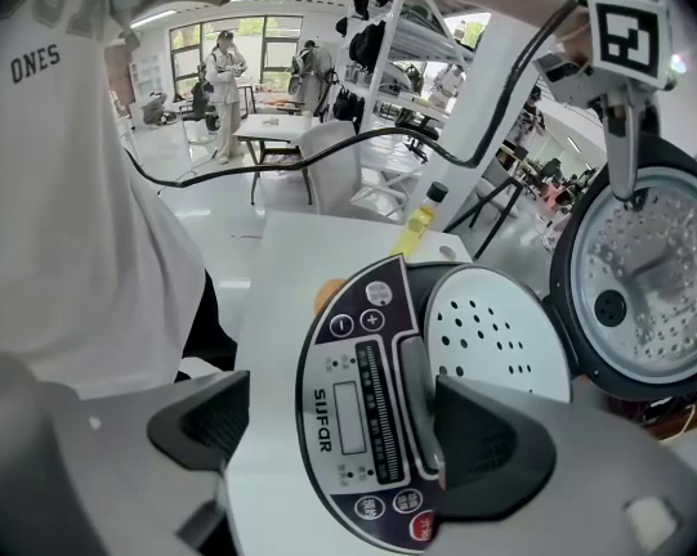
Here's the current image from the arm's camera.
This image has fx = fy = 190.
**Question:** At what distance from the camera does the spot at [389, 395] appear? In mm, please.
**Answer:** ~95 millimetres.

**Question:** Which of the two, the spot at [458, 277] or the spot at [248, 215], is further from the camera?
**Answer:** The spot at [248, 215].

**Question:** Please give distance of the spot at [458, 277] from the spot at [401, 119]. In mm, please.
**Answer:** ~2662 millimetres.

**Question:** Which object, the spot at [381, 197] or the spot at [409, 366], has more distance to the camera?
**Answer:** The spot at [381, 197].

**Question:** Which one is farther, camera-wise: the spot at [401, 119] or the spot at [305, 269]?
**Answer:** The spot at [401, 119].

**Question:** What's the distance between the spot at [248, 215] and the spot at [409, 366]? In mm, please.
**Answer:** ~1751 millimetres.

